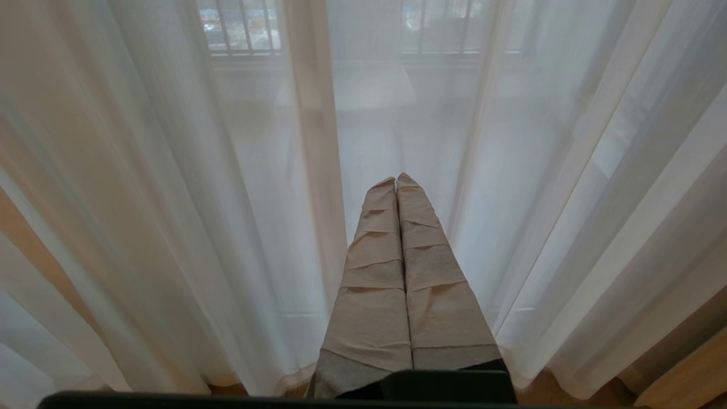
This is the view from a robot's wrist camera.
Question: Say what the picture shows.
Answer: A gripper with two tan, wrapped fingers points toward sheer white curtains hanging in front of a window.

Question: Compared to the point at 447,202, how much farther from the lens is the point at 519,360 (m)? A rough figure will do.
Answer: 0.36 metres.

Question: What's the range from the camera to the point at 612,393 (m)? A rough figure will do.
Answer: 0.99 metres.

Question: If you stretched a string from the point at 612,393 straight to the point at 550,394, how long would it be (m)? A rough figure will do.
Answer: 0.16 metres.

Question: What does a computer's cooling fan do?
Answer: It moves air to carry heat away from the parts inside.

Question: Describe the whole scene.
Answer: Pale, see-through curtains hang in folds across most of the view, with daylight coming through from behind. Railing-like bars can be seen through the fabric near the top, and darker orange-brown fabric shows at the sides. A gripper with beige, layered fingers reaches in from the bottom.

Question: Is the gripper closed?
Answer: Yes, its fingers are together.

